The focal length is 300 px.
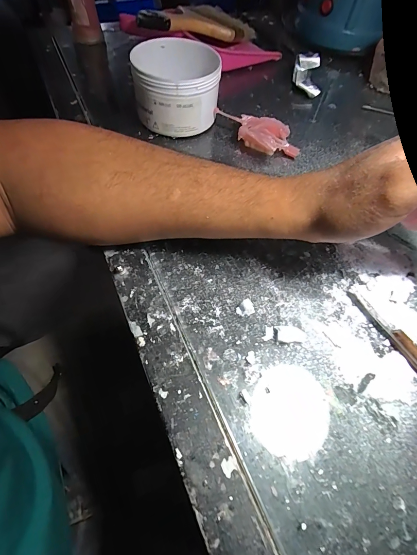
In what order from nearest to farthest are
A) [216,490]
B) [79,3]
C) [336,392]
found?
[216,490] → [336,392] → [79,3]

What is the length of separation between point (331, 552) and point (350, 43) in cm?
60.4

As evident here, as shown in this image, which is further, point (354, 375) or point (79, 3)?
point (79, 3)

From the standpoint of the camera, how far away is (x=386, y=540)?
6.34 inches

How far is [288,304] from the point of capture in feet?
0.76

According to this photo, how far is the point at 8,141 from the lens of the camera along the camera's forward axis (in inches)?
8.19

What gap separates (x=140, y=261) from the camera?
0.24 m

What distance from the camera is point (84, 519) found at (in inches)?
12.37

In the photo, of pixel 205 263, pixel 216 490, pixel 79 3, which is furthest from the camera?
pixel 79 3

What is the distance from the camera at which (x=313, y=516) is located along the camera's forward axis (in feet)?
0.54

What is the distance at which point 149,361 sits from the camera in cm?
20.3

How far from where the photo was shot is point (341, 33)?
44.8cm

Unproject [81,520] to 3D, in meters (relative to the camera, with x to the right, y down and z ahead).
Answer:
(-0.134, 0.257, 0.313)

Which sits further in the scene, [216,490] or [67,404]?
[67,404]

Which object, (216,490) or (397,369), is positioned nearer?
(216,490)

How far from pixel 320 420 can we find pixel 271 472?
0.04m

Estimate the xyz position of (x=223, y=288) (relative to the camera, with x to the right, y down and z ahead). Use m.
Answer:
(0.012, 0.009, 0.234)

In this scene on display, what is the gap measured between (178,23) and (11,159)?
0.30m

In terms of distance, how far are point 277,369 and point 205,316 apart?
0.06m

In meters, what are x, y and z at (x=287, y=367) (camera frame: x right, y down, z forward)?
(0.055, 0.062, 0.206)

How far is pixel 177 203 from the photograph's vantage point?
0.675 ft

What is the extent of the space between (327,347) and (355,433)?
0.182 ft

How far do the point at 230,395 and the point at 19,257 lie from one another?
1131 mm
